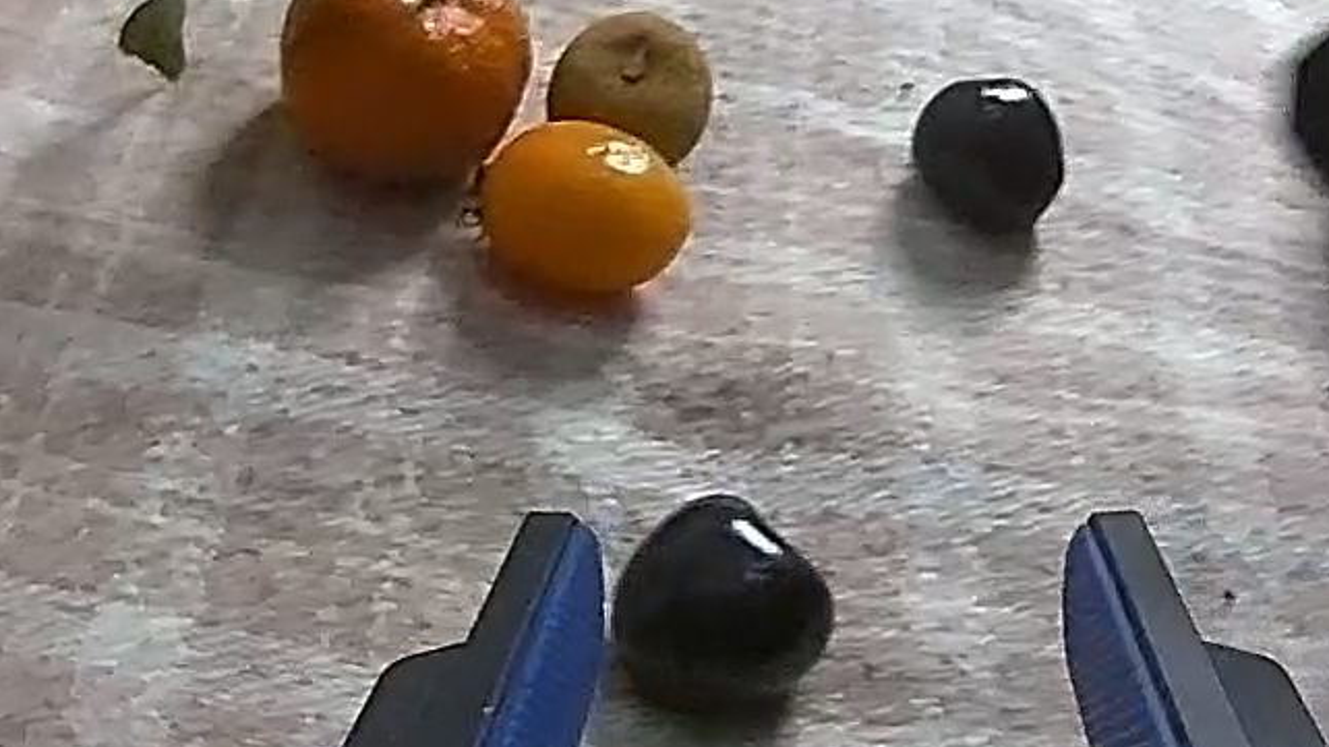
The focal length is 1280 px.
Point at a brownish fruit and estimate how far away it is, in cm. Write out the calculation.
Pixel: (632, 85)
Edges: (561, 50), (711, 108)
Apparent span = sqrt((711 - 561)^2 + (108 - 50)^2) = 161 px
Actual span ≈ 2.5 cm
Depth = focal length * actual span / apparent span = 1280 * 2.5 / 161 = 19.9 cm
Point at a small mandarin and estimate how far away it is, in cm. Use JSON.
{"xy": [584, 210], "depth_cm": 17.0}
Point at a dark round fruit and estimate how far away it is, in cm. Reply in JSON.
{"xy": [719, 607], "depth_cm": 13.6}
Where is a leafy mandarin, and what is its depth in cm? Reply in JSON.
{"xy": [404, 54], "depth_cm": 16.7}
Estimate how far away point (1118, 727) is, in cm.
9.3
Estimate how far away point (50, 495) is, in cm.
13.1
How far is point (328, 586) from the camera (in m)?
0.14
